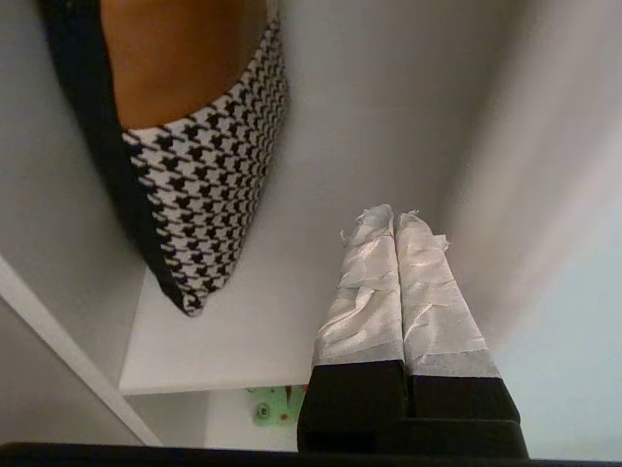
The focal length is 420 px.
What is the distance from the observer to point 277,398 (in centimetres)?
81.7

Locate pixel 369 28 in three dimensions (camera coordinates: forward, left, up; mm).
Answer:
(604, -86, 295)

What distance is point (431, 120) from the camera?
2.300ft

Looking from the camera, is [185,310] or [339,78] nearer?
[185,310]

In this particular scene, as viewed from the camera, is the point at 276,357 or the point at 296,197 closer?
the point at 276,357

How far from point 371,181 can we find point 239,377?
322mm

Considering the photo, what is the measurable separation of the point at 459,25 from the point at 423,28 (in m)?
0.055

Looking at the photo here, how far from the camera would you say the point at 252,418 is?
2.664ft

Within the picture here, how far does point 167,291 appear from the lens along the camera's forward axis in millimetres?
442

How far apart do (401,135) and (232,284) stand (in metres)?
0.371

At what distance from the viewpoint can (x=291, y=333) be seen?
0.437m

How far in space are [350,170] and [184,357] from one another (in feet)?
1.101

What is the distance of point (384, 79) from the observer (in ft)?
2.163

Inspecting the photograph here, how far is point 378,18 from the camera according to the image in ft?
1.943

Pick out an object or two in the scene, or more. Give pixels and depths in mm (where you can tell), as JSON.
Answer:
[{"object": "green plush toy", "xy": [271, 408], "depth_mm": 810}, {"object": "white shelf", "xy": [213, 343], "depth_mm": 429}, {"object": "houndstooth bag", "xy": [206, 181]}]

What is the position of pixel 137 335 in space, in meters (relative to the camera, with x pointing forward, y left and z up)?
(0.428, 0.169, -0.100)

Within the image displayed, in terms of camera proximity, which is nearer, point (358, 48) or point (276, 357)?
point (276, 357)

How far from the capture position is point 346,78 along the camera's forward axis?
0.661m
